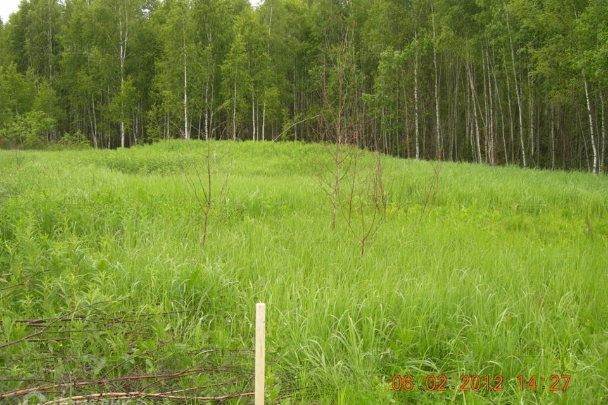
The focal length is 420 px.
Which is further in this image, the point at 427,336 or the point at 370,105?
the point at 370,105

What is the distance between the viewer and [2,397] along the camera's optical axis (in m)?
2.10

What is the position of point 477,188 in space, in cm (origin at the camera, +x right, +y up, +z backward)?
(377, 30, -925)

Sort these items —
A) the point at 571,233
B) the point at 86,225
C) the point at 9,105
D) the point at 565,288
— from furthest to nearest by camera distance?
the point at 9,105, the point at 571,233, the point at 86,225, the point at 565,288

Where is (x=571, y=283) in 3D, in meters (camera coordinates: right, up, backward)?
(2.48, -0.75, -3.94)

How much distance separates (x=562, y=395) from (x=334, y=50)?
436 cm

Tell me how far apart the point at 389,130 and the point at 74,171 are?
2148 centimetres

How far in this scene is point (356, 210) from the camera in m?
6.43

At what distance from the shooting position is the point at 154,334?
9.77 ft

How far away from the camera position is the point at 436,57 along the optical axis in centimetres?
3022

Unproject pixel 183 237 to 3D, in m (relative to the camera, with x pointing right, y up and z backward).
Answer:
(-1.49, -0.44, -5.26)

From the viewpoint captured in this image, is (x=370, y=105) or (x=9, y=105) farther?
(x=9, y=105)

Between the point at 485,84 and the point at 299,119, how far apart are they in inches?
675

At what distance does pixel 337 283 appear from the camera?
13.0 feet

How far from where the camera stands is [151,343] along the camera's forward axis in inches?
108

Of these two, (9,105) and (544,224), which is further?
(9,105)

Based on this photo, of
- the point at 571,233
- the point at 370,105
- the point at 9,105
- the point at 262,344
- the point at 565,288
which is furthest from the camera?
the point at 9,105

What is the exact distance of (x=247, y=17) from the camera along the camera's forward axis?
107 ft

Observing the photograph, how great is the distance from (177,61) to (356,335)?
30511 mm

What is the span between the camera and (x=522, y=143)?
2025cm

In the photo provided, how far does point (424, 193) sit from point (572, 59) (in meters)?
11.9

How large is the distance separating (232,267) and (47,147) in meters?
34.9

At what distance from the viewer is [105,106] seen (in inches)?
1361
